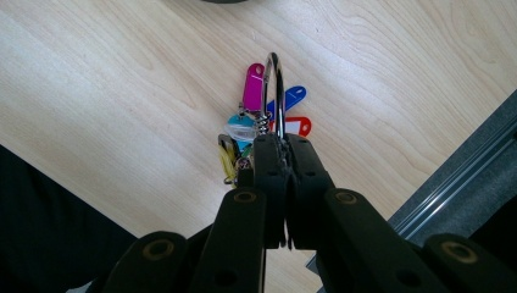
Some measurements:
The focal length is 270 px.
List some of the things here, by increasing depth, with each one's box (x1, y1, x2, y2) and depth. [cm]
- pink key tag: [243, 63, 265, 111], 23.4 cm
- blue key tag: [267, 85, 307, 121], 24.0 cm
- red key tag: [269, 117, 312, 137], 25.1 cm

